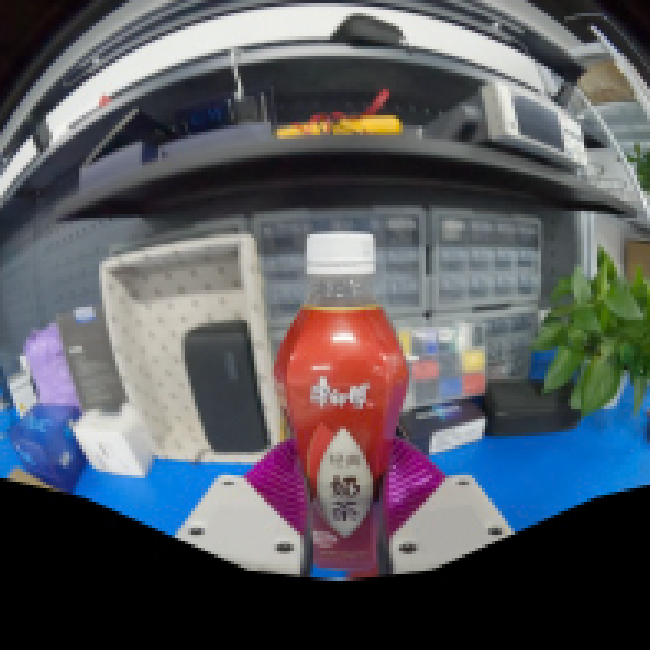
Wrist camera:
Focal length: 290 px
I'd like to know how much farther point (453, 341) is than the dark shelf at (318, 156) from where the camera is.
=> Roughly 0.151 meters farther from the camera.
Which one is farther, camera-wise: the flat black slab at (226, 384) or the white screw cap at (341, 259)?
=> I think the flat black slab.
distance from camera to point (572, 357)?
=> Point (572, 357) sits about 0.345 meters away.
